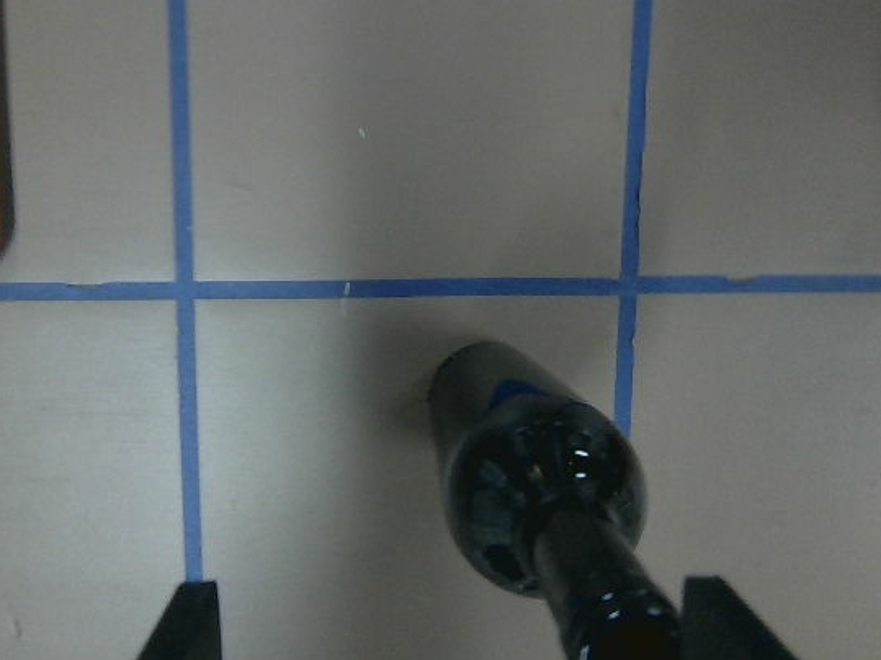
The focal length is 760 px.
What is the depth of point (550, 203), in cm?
44.1
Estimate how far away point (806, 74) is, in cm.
43.8
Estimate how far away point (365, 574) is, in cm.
46.1
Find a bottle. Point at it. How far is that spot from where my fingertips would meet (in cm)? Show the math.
Where the fingertips would meet: pixel (445, 596), depth: about 16.0 cm
Bottle: pixel (543, 497), depth: about 26.3 cm
Ahead = object depth - fingertip depth = 26.3 - 16.0 = 10.3 cm
Right of the fingertips: about 4.2 cm
Down from the fingertips: about 0.2 cm
Distance = sqrt(ahead^2 + right^2 + down^2) = sqrt(10.3^2 + 4.2^2 + 0.2^2) = 11.1 cm
